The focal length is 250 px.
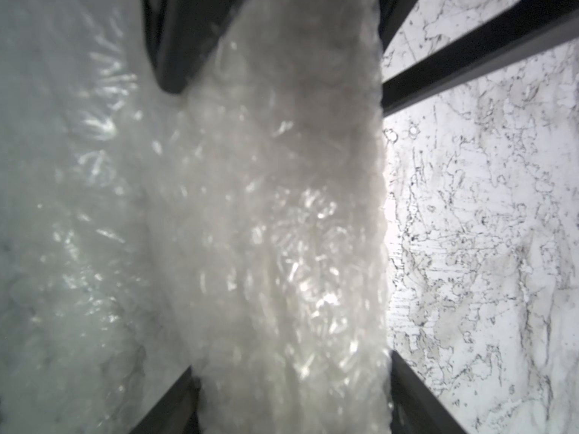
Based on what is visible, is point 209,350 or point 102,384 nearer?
point 209,350

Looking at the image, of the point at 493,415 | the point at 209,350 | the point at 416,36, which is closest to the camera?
the point at 209,350

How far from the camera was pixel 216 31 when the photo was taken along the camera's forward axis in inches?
2.56

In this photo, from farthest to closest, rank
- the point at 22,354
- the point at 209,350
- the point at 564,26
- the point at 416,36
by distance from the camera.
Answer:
the point at 416,36, the point at 22,354, the point at 209,350, the point at 564,26

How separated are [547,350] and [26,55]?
0.308 meters

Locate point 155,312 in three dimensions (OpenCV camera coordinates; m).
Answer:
(-0.055, 0.037, 0.106)

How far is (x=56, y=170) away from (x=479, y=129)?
0.198 m

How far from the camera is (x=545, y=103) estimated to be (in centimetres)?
14.9

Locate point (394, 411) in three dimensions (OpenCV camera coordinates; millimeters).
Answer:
(34, 59, 82)

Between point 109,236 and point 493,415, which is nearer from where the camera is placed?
point 109,236

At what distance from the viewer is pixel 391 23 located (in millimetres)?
78

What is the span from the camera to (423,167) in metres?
0.133

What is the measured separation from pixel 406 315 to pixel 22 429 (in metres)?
0.174

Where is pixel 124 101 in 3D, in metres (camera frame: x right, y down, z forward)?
(-0.062, -0.040, 0.096)

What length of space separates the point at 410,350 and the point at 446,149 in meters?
0.105

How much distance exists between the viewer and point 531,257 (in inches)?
6.19

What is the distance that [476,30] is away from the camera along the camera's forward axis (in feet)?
0.185

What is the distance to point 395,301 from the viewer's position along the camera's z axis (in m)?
0.135

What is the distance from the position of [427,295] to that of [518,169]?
90 millimetres

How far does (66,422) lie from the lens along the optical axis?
0.330ft

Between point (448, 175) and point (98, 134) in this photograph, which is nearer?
point (98, 134)

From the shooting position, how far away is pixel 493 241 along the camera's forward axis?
149mm

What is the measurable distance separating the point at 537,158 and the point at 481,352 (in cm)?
11.6
